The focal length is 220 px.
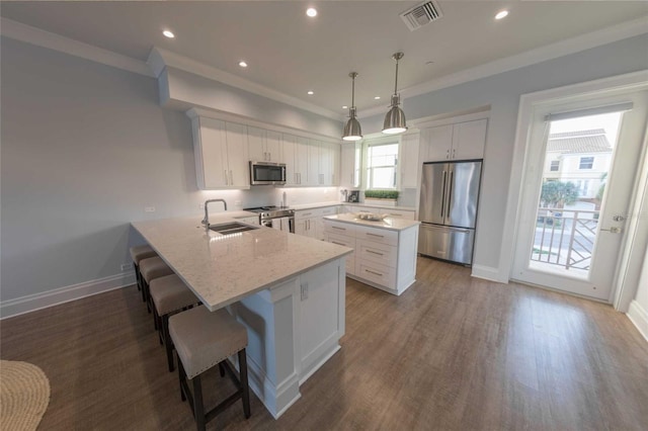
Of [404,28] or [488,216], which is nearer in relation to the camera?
[404,28]

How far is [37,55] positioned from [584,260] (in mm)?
6961

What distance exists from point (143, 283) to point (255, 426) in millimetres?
2235

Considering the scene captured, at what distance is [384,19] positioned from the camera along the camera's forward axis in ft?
7.04

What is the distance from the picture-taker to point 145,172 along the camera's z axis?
122 inches

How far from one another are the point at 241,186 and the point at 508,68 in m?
4.29

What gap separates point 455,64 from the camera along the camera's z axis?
2994mm

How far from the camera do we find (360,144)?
557cm

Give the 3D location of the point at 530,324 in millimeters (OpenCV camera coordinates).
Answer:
(2171, 1147, 2273)

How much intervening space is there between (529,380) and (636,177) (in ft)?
8.64

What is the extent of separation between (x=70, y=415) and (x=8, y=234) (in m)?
2.32

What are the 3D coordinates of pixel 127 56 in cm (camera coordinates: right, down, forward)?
(-256, -207, 280)

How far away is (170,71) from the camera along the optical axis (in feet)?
9.15

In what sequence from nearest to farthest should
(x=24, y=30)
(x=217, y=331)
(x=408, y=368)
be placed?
(x=217, y=331)
(x=408, y=368)
(x=24, y=30)

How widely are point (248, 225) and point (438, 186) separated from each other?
131 inches

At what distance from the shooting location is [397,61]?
9.43ft

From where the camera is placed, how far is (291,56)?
9.15 feet

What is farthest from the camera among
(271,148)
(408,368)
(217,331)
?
(271,148)

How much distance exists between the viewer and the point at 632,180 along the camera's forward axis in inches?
95.0

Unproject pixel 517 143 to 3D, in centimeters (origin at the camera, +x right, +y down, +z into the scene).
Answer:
(262, -98, 291)

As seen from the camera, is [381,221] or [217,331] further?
[381,221]

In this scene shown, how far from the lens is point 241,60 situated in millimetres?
2893

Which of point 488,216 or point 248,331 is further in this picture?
point 488,216
